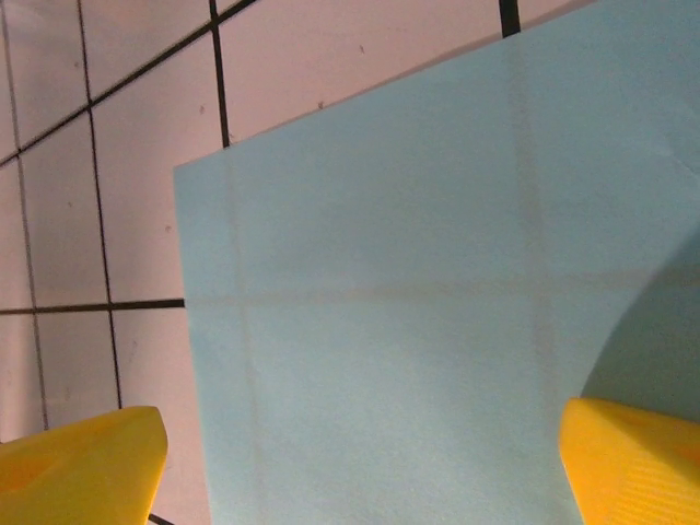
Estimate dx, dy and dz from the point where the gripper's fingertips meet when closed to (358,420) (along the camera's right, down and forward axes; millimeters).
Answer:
(0, 11, 34)

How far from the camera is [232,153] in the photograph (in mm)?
153

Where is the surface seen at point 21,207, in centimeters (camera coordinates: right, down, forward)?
(-21.0, -3.8, 27.3)

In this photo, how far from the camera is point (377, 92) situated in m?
0.117

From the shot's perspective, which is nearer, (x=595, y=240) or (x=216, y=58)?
(x=595, y=240)

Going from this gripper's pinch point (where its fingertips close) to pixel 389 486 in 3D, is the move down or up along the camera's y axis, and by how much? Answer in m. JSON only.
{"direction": "down", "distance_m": 0.028}

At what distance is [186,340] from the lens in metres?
0.176

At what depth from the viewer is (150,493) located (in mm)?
89

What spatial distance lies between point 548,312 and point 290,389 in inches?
3.35

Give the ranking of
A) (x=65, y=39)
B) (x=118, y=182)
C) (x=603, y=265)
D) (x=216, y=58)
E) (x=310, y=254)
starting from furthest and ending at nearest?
(x=65, y=39) > (x=118, y=182) > (x=216, y=58) > (x=310, y=254) > (x=603, y=265)

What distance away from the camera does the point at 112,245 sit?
207 mm

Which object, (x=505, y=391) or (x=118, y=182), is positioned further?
(x=118, y=182)

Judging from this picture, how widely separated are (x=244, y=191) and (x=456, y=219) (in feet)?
0.256

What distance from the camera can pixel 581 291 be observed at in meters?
0.091

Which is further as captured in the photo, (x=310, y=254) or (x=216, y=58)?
(x=216, y=58)

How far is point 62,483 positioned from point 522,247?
3.78 inches

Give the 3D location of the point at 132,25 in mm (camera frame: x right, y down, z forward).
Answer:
(-94, -104, 185)

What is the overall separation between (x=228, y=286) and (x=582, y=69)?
0.125m

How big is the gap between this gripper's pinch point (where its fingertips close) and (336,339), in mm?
40

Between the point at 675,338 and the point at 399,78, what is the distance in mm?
86

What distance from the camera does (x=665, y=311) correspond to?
3.26 inches

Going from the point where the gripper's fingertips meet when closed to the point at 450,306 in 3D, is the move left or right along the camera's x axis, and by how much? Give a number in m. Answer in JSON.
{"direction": "right", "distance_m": 0.023}

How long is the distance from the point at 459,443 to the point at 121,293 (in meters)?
0.169

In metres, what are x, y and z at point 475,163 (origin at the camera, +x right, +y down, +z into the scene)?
(0.030, -0.025, 0.103)

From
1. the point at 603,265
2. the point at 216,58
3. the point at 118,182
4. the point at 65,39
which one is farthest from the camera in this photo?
the point at 65,39

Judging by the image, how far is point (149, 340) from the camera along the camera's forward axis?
192 millimetres

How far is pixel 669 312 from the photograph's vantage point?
82 millimetres
